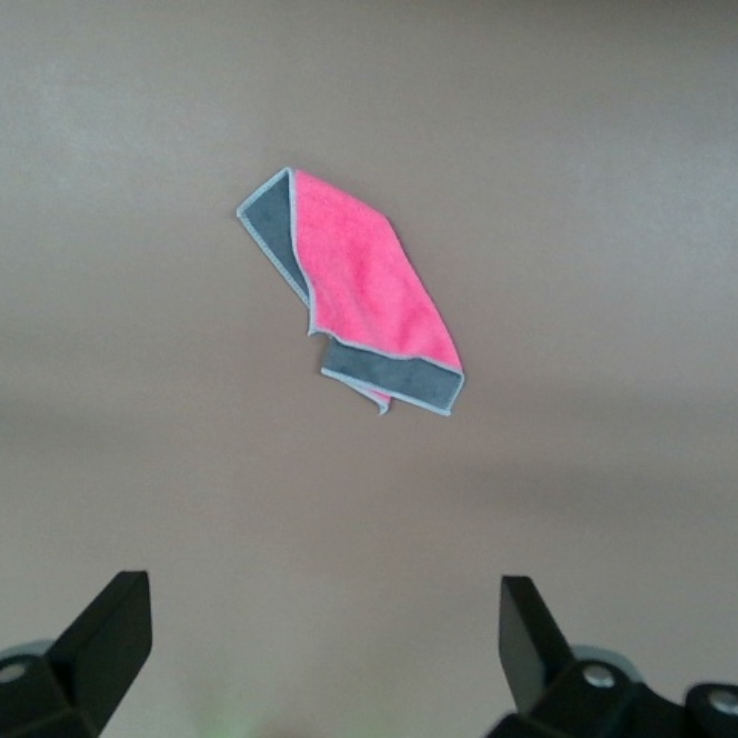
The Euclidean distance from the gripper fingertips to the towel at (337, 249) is 43.0 cm.
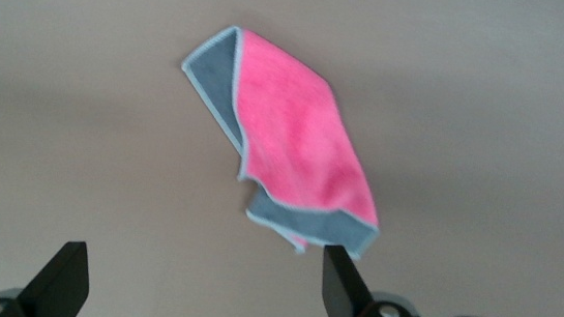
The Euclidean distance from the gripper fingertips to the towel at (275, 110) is 23.7 cm.
